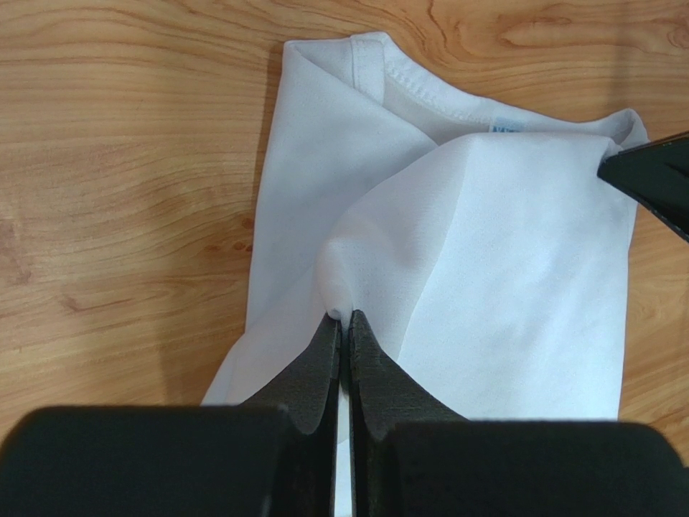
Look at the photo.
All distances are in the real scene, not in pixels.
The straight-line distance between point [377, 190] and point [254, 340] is 0.087 meters.
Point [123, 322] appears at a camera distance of 0.197 meters.
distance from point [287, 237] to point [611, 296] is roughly 0.207 meters
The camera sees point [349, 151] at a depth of 0.211 meters.
